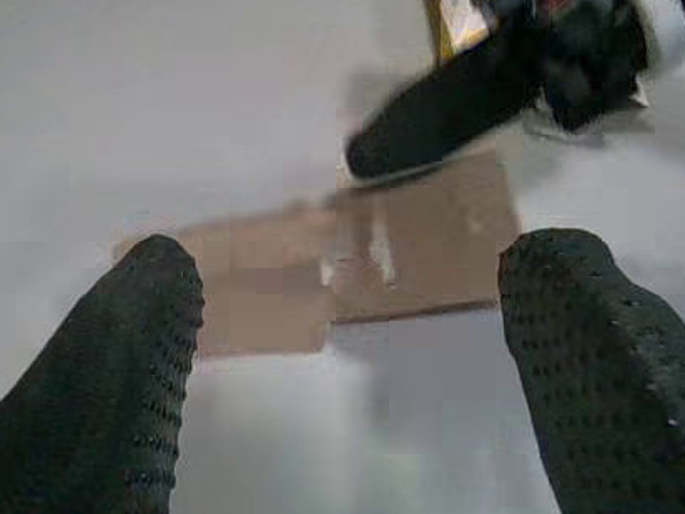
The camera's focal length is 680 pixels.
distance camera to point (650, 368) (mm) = 70
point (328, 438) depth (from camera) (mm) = 237
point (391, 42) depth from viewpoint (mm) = 420
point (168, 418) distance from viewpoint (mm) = 85
